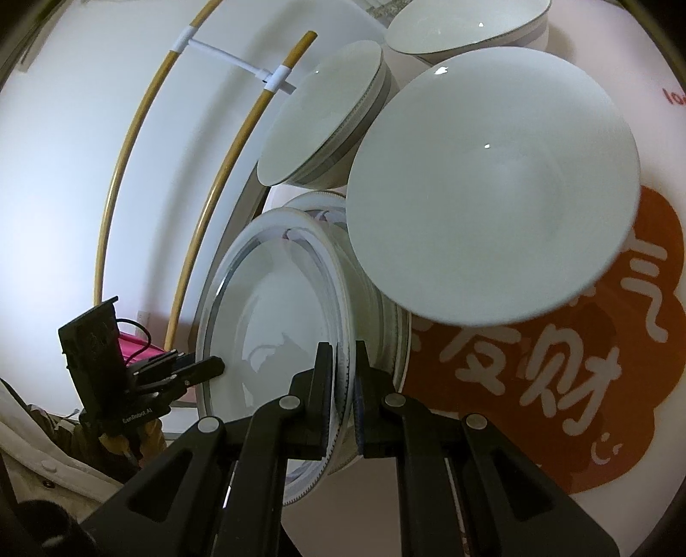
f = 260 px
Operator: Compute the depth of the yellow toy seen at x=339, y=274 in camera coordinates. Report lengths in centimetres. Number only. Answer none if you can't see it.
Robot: none
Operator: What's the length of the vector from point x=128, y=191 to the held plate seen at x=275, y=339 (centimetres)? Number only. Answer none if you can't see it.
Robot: 140.8
